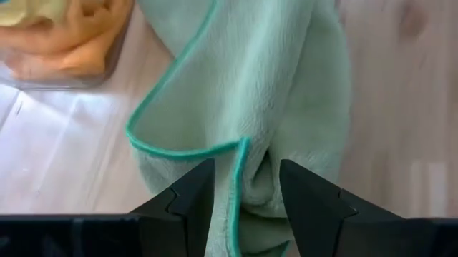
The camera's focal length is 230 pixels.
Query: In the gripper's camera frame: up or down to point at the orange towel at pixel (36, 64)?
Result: up
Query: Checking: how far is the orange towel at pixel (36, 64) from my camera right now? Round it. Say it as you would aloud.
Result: twenty-five centimetres
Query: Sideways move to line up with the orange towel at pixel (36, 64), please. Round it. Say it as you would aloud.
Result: left twenty-two centimetres
